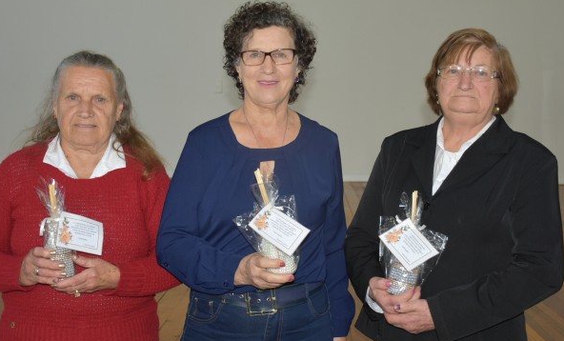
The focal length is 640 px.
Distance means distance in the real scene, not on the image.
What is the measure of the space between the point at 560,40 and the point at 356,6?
2876 millimetres

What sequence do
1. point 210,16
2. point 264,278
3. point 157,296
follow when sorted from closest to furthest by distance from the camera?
point 264,278 → point 157,296 → point 210,16

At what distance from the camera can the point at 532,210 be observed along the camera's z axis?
5.35ft

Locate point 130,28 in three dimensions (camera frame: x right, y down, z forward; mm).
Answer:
(-2122, -2001, 9004)

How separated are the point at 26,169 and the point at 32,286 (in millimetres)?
335

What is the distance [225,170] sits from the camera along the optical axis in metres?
1.75

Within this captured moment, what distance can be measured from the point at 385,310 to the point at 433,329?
0.45 ft

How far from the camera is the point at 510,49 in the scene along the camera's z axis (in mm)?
8925

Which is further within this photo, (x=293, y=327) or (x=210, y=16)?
(x=210, y=16)

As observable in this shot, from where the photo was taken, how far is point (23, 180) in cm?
183

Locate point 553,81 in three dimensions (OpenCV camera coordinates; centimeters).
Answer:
(383, -125, 895)

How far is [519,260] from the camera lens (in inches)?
64.7

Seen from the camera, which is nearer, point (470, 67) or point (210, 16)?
point (470, 67)

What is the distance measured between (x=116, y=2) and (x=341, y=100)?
11.3 feet

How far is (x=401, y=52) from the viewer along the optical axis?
29.4ft

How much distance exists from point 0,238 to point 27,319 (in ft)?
0.80

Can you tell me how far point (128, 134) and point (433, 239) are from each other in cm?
98

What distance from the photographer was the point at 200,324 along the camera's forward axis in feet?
5.68

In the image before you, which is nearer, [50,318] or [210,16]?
[50,318]

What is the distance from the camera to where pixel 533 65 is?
891cm

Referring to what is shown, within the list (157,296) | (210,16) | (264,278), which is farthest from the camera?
(210,16)

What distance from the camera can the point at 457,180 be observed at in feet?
5.72

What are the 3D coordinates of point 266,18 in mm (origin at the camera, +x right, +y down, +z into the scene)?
(-44, -423, 1779)
